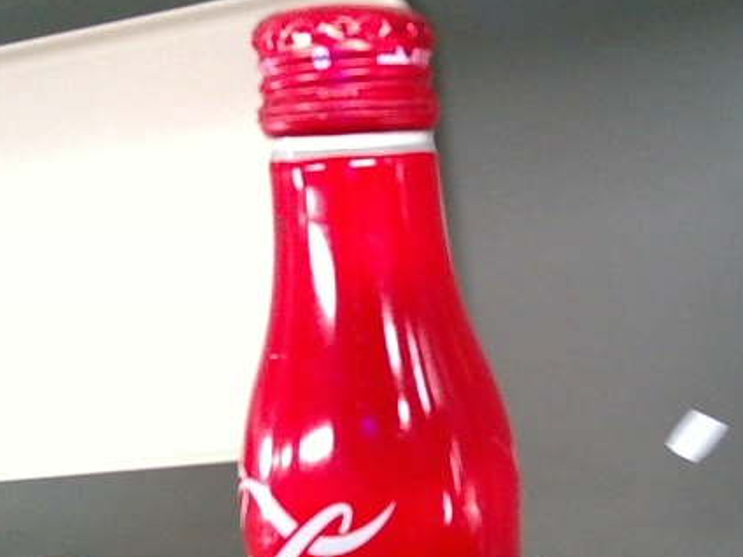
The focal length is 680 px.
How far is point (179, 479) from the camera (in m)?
0.45
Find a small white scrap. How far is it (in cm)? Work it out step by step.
Pixel: (696, 437)
Edge pixels: (684, 460), (707, 414)
Span in pixels = √((707 - 684)² + (460 - 414)²) = 51 px
Physical span ≈ 3.0 cm
Distance = focal length × physical span / span in pixels = 680 × 3.0 / 51 = 40.0 cm
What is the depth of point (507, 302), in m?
0.40
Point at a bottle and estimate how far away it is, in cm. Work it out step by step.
Pixel: (377, 465)
Edge pixels: (254, 392), (498, 392)
Span in pixels = 498 - 254 = 244 px
Physical span ≈ 3.5 cm
Distance = focal length × physical span / span in pixels = 680 × 3.5 / 244 = 9.8 cm
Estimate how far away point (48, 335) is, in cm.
43.8
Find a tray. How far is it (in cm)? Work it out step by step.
Pixel: (76, 254)
Edge pixels: (109, 24), (201, 465)
Span in pixels = √((201 - 109)² + (465 - 24)²) = 450 px
Physical span ≈ 27.3 cm
Distance = focal length × physical span / span in pixels = 680 × 27.3 / 450 = 41.3 cm
